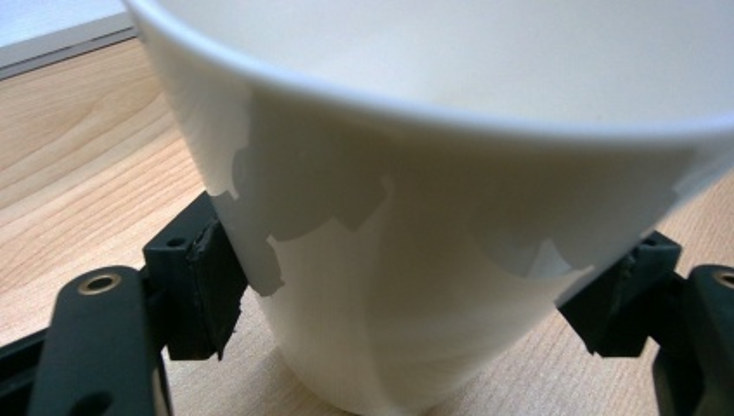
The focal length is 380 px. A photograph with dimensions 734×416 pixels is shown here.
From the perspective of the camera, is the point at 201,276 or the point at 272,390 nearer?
the point at 201,276

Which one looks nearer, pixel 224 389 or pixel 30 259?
pixel 224 389

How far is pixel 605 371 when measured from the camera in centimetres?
11.5

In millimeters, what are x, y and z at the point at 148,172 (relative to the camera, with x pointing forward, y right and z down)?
(155, -90, -14)

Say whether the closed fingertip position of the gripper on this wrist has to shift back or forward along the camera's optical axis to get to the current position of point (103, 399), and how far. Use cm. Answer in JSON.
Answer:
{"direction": "back", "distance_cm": 6.5}

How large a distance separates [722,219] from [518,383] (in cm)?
13.0

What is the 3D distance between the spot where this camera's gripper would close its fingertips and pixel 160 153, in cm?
11.5

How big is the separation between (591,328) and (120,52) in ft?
0.832

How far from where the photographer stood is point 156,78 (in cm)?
19.6

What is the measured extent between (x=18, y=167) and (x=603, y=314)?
20.9 centimetres

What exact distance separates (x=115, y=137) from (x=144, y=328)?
0.467 ft

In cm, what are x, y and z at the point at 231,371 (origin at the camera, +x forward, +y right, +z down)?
(10.9, -3.9, 4.8)

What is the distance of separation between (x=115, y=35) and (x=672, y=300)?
0.888ft

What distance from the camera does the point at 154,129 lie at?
0.563ft

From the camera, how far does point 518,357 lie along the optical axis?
0.116 meters

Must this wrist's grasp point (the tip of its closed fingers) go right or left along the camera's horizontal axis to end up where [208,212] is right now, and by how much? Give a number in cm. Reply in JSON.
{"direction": "left", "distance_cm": 4.6}

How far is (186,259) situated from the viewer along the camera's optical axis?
0.070 m

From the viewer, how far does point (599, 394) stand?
4.36 inches

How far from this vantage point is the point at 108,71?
0.198m

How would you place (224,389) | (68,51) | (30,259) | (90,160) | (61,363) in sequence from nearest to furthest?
1. (61,363)
2. (224,389)
3. (30,259)
4. (90,160)
5. (68,51)

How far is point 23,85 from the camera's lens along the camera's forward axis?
18.6cm

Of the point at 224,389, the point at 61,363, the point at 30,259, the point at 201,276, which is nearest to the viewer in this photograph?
the point at 61,363

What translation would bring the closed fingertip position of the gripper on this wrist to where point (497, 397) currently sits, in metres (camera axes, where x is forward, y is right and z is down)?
(-0.004, 0.028, 0.049)

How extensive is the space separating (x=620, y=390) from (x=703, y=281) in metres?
0.065

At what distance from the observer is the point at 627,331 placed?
2.98 inches

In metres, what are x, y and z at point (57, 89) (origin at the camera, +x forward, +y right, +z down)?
(0.186, -0.154, -0.059)

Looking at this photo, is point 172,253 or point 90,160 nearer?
point 172,253
